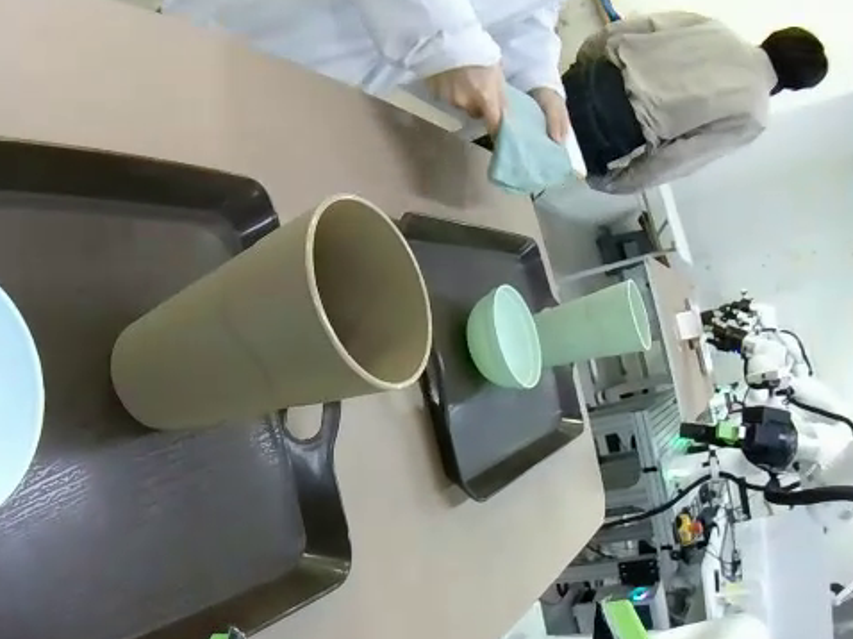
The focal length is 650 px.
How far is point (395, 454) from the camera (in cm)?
59.3
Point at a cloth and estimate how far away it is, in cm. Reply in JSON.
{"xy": [520, 141], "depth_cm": 69.4}
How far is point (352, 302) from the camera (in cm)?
33.6
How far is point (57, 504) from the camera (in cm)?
31.4
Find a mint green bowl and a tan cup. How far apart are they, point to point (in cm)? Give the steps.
Mint green bowl: pixel (504, 343), depth ≈ 67.2 cm
Tan cup: pixel (316, 316), depth ≈ 25.4 cm
Offset across the image ≈ 15.7 cm
Depth offset = 67.2 - 25.4 = 41.8 cm
Distance = √(offset across the image² + depth offset²) = √(15.7² + 41.8²) = 44.7 cm
